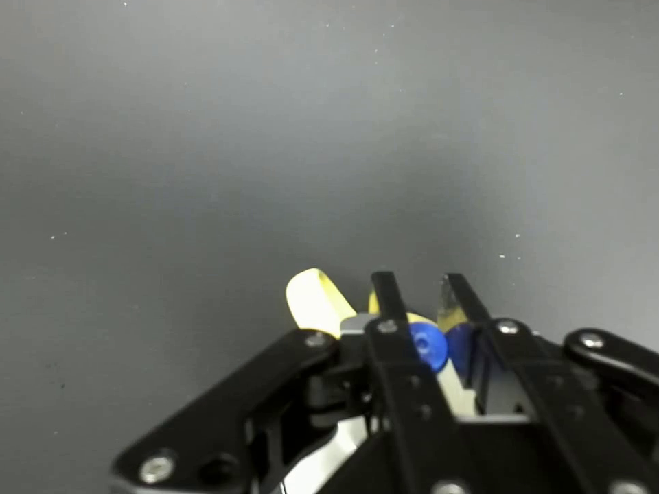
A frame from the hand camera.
1. Given the spot at (382, 101) and the spot at (183, 429), return the one farther from the camera.
the spot at (382, 101)
2. Guess how far the spot at (144, 348) is from the lens. Give it in cm. No need to be exact. Spell it out.
twenty-eight centimetres
3. How much distance separates the camera from the spot at (246, 216) in cm? No need to be exact. Spell it out.
twenty-seven centimetres
4. Depth to the spot at (174, 300), please. Give it in cm. No need to be exact. Spell it out.
twenty-eight centimetres
5. Camera-to-spot at (201, 304) range in cm? No need to be exact. Spell it out.
twenty-seven centimetres
6. Estimate depth: the spot at (322, 114). Give it in cm. No need to be exact. Spell it out.
twenty-six centimetres
